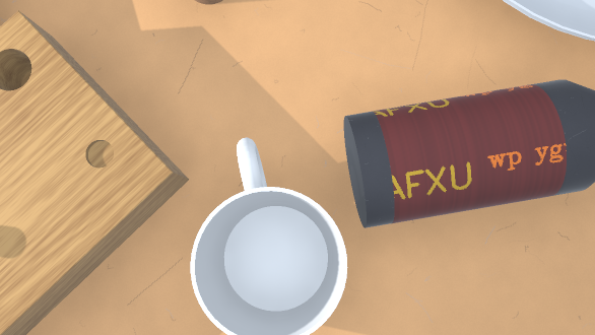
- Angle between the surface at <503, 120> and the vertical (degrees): 70°
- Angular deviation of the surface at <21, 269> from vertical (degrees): 90°
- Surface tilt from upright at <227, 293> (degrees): 6°
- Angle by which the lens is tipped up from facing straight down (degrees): 6°
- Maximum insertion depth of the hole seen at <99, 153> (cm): 0.4 cm
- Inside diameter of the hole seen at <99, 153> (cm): 1.5 cm
